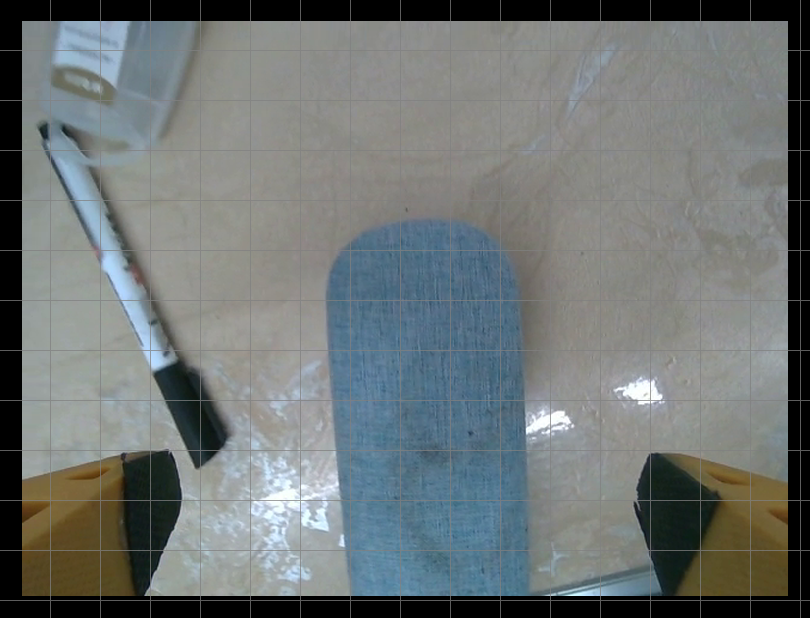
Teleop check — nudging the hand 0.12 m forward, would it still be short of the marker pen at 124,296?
Nope.
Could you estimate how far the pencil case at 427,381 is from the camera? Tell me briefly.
Approximately 0.139 m.
